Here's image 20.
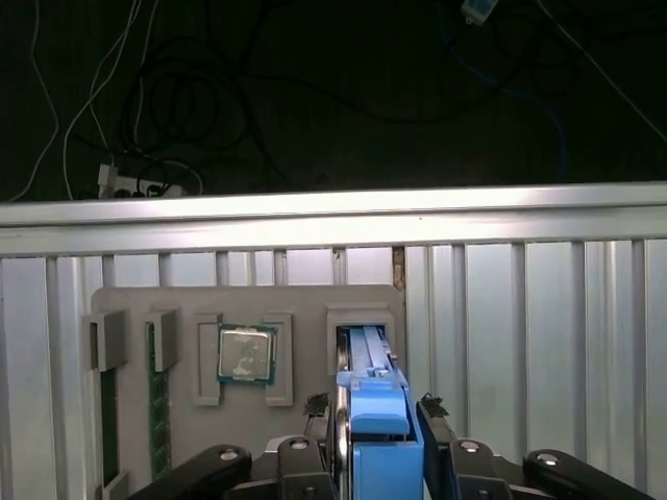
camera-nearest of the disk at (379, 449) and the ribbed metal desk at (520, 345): disk
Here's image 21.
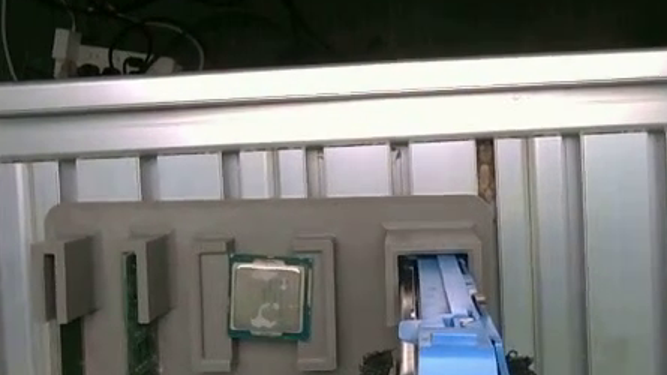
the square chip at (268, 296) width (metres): 0.037
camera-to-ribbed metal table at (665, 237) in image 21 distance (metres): 0.275
